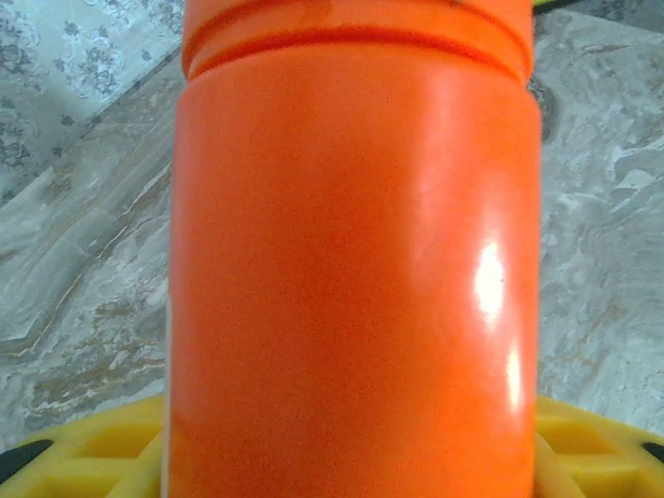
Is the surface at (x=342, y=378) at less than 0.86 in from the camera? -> Nope
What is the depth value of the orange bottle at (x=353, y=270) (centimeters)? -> 4.8
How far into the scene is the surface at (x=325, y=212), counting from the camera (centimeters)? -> 4.8
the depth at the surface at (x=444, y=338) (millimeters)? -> 49
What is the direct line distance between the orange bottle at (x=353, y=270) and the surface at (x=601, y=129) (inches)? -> 17.6
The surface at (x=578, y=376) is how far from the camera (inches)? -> 11.2
